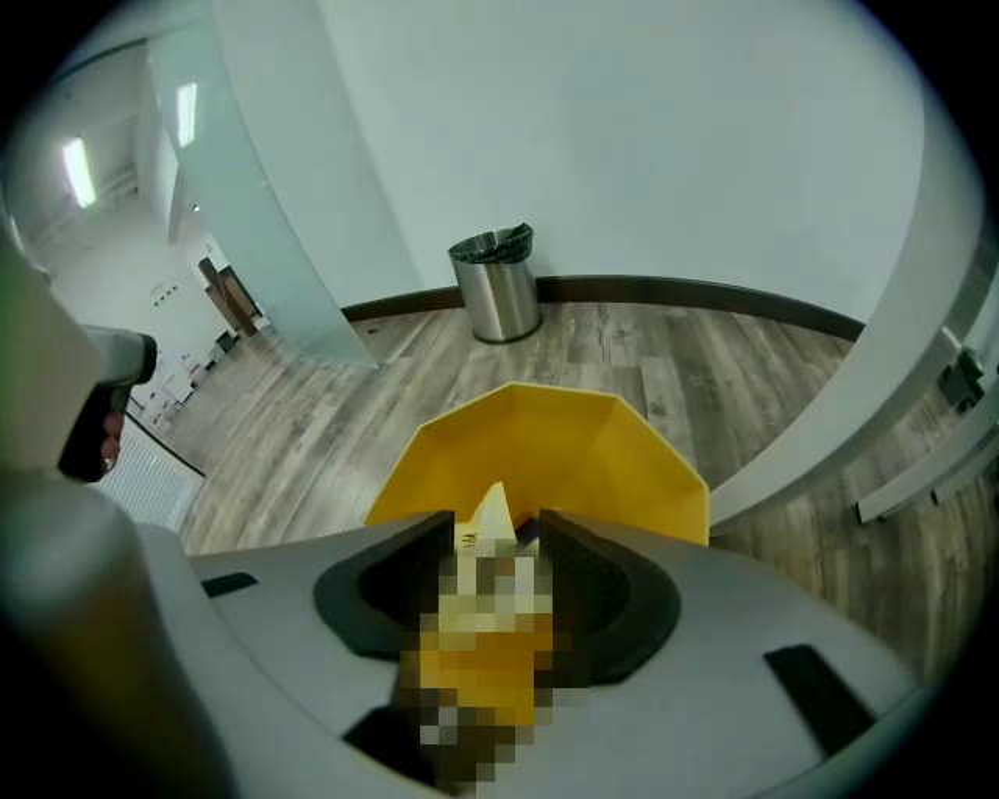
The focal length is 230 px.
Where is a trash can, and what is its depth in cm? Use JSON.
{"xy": [497, 287], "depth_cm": 59.8}
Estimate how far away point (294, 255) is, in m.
0.50
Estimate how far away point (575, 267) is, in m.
0.72
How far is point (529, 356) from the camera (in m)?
0.66
